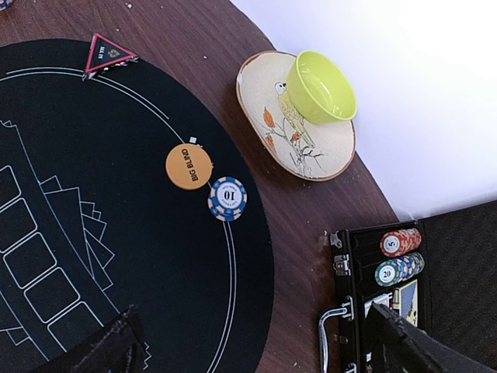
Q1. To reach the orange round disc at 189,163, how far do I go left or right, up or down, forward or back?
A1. left: 66 mm; up: 1 mm; forward: 185 mm

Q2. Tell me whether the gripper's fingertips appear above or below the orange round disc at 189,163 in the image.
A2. below

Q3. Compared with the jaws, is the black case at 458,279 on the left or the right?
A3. right

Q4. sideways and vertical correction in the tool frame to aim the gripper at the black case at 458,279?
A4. right: 346 mm; down: 192 mm

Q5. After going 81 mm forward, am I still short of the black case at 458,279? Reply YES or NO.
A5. YES

